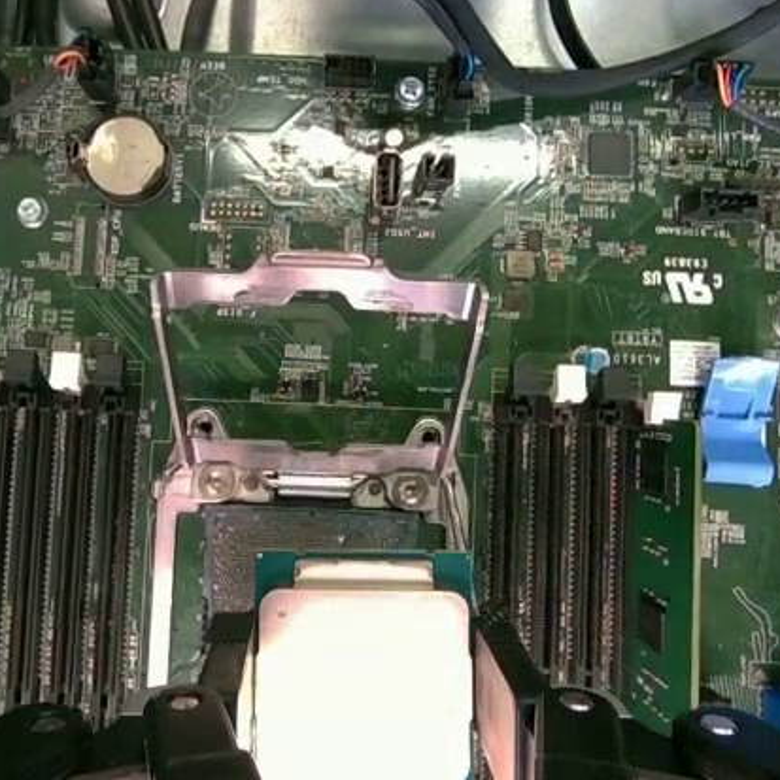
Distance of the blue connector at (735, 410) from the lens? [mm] 182 millimetres
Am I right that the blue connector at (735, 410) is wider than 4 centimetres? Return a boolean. false
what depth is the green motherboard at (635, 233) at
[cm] 19.0 centimetres
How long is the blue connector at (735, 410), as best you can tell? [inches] 1.2 inches
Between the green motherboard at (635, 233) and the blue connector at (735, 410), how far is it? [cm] 5.0 centimetres
